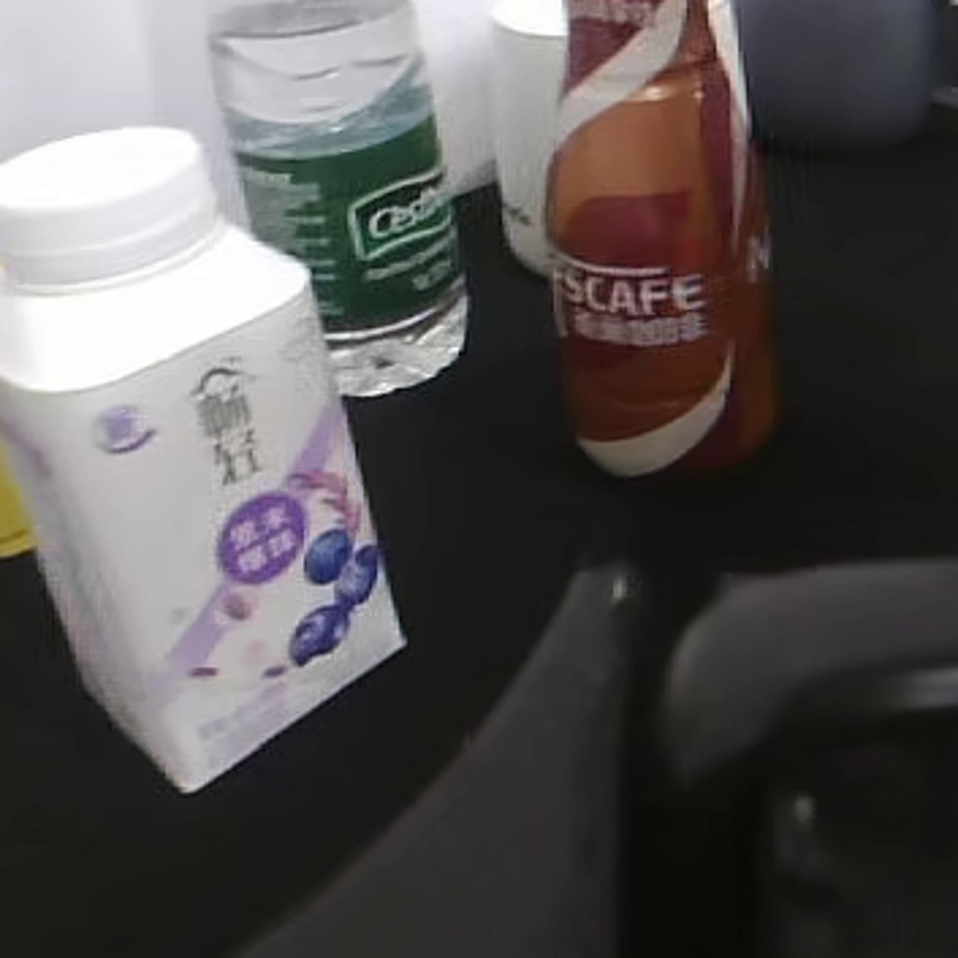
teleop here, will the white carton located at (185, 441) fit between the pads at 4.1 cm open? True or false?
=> False.
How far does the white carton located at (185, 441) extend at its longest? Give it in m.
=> Roughly 0.124 m.
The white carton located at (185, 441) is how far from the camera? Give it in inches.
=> Roughly 9.5 in.
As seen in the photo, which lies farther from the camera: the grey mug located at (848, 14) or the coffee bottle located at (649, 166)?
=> The grey mug.
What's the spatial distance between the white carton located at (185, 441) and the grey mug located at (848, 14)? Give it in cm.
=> Roughly 33.7 cm.
